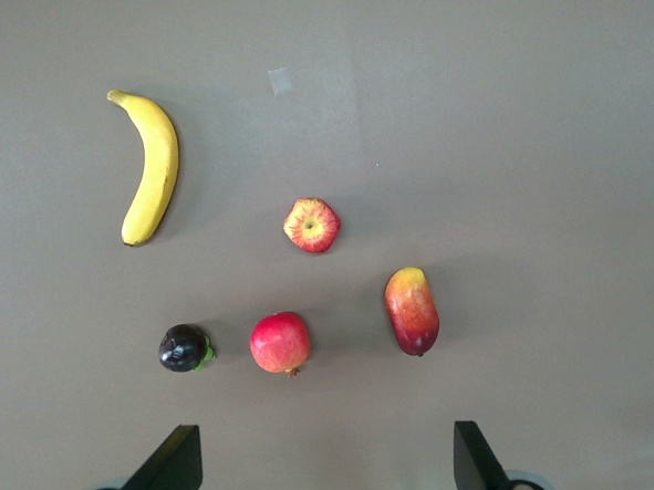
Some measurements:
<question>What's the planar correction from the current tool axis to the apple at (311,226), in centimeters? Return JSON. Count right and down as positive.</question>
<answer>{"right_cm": -4.6, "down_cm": -8.4}</answer>
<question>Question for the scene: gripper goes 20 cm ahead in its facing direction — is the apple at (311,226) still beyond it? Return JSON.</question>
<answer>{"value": true}</answer>
